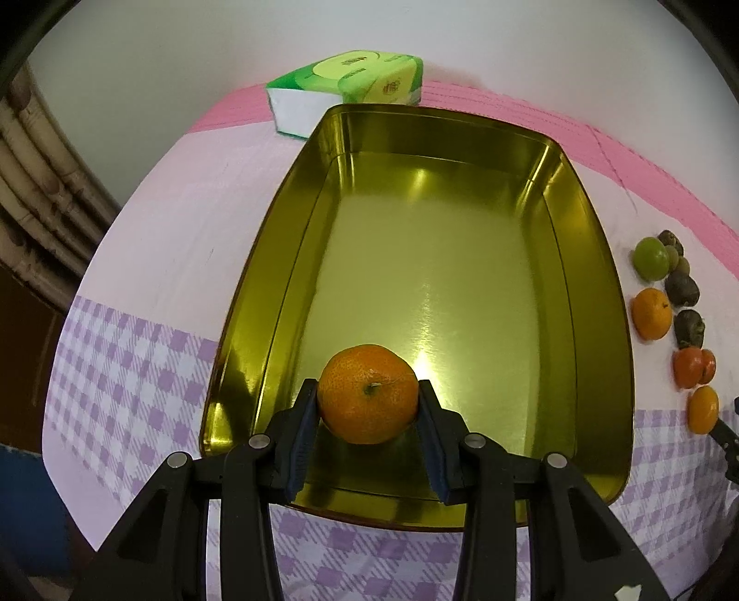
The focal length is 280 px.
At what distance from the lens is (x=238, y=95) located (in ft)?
1.031

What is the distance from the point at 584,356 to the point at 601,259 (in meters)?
0.055

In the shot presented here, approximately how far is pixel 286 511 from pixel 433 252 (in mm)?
167

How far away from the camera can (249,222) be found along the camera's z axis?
188 mm

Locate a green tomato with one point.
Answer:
[650, 258]

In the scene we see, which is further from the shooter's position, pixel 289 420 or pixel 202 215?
pixel 202 215

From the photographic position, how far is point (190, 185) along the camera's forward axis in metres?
0.218

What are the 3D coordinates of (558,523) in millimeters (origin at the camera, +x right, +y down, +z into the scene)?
(44, 49, 41)

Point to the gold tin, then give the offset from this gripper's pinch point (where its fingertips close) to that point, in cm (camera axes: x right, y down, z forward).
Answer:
[462, 259], offset (5.8, -6.8, 3.4)

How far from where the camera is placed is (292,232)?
0.499ft

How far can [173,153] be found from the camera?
25.6cm

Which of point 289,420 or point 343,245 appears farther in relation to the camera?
point 343,245

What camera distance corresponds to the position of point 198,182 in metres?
0.218

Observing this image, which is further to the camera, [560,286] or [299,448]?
[560,286]

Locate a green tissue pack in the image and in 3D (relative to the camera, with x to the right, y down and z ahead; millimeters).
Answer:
(347, 90), at (-15, -168, 166)

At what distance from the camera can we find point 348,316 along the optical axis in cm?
15.2

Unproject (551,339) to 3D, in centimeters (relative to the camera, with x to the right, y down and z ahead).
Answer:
(10.8, 1.4, 14.2)

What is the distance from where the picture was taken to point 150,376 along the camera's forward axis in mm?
143

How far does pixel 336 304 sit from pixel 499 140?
0.171 metres

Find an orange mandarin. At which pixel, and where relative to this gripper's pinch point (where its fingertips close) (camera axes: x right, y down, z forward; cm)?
(368, 393), offset (0.1, -0.7, -3.3)

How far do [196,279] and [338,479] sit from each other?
155mm
